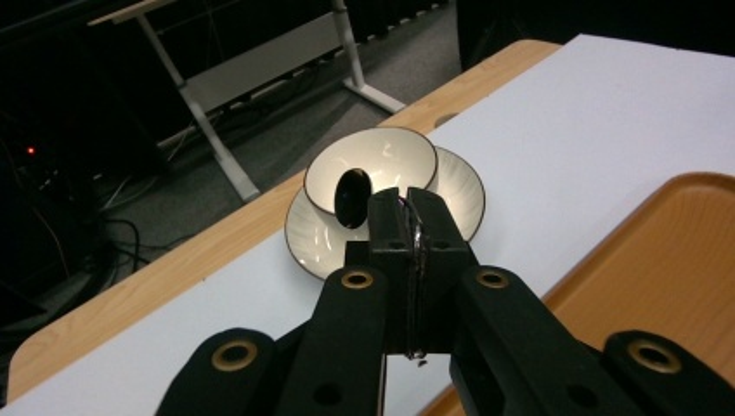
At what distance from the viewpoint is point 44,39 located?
1.175 m

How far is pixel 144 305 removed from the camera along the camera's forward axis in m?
0.387

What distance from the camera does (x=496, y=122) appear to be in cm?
44.1

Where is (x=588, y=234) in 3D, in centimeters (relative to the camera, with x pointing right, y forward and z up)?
(18.1, 30.6, -2.2)

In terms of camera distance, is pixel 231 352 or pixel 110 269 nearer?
pixel 231 352

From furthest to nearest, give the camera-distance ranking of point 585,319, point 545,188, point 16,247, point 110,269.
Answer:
point 110,269
point 16,247
point 545,188
point 585,319

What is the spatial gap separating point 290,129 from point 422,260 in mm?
1853

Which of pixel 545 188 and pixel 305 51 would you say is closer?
pixel 545 188

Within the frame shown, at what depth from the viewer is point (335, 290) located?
0.233 feet

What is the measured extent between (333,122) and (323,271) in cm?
156.9

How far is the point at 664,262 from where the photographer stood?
0.271 metres

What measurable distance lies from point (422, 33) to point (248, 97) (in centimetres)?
111.9

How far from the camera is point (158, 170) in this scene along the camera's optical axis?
1569 mm

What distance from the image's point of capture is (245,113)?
2.074 meters

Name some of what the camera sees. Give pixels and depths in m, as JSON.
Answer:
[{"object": "cup", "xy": [382, 165], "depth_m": 0.359}]

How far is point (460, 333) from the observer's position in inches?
3.18

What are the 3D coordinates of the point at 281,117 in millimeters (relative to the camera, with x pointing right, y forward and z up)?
(-447, 1954, 475)

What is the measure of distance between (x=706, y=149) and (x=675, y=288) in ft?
0.554
